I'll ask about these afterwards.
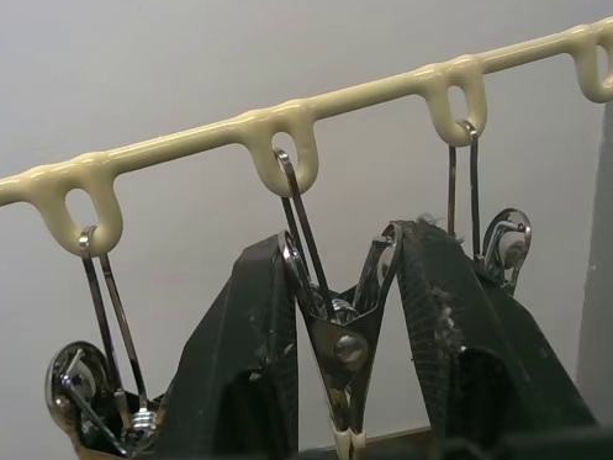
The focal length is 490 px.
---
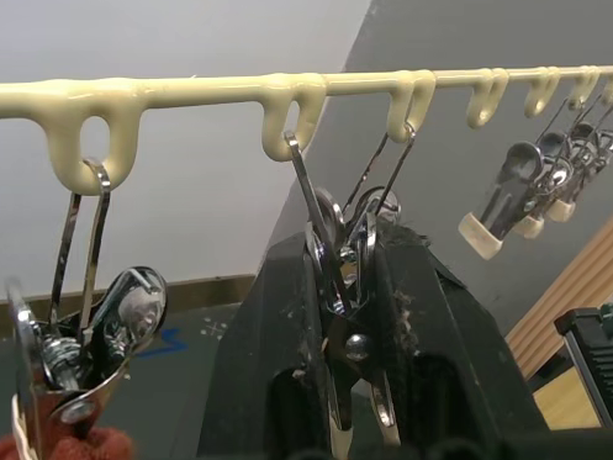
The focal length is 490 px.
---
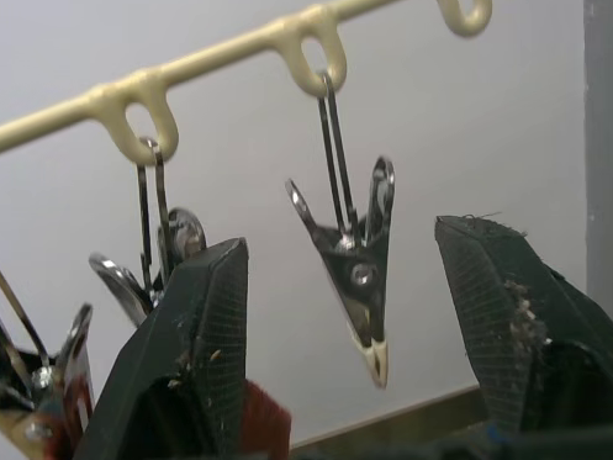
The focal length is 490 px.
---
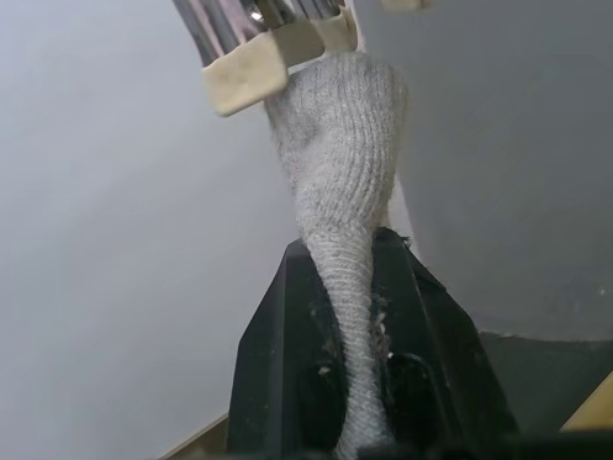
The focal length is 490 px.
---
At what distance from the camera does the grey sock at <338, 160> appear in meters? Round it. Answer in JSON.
{"estimate_m": 0.09}

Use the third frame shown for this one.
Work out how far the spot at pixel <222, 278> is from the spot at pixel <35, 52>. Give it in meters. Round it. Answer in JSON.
{"estimate_m": 0.55}

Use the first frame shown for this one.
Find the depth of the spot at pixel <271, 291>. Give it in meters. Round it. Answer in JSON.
{"estimate_m": 0.08}

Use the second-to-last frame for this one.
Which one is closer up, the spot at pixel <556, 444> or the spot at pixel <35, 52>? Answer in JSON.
{"estimate": "spot at pixel <556, 444>"}

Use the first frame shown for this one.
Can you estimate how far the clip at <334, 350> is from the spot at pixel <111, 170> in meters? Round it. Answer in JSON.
{"estimate_m": 0.08}

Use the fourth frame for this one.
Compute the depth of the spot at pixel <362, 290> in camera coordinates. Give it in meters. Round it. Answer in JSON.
{"estimate_m": 0.07}

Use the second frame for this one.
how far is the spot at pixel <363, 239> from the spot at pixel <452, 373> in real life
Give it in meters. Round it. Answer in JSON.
{"estimate_m": 0.03}

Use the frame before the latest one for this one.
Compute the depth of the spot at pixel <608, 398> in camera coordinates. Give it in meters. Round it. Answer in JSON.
{"estimate_m": 0.06}

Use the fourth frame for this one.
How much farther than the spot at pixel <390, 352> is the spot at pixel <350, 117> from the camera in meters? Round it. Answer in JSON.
{"estimate_m": 0.03}

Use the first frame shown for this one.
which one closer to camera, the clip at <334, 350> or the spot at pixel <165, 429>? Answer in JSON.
{"estimate": "spot at pixel <165, 429>"}

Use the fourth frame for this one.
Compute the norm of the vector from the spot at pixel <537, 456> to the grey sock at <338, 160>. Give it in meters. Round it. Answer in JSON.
{"estimate_m": 0.06}

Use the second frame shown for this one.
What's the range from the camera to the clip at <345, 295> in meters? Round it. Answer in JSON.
{"estimate_m": 0.09}

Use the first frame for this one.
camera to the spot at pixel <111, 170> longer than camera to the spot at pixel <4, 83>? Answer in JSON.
{"estimate": false}

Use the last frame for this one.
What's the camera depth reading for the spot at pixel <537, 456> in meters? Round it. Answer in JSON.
{"estimate_m": 0.05}

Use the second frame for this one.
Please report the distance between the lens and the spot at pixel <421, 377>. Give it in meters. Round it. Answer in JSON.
{"estimate_m": 0.07}

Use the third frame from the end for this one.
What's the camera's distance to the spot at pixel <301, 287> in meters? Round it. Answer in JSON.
{"estimate_m": 0.08}

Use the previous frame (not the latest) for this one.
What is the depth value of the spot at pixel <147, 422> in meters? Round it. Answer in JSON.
{"estimate_m": 0.06}

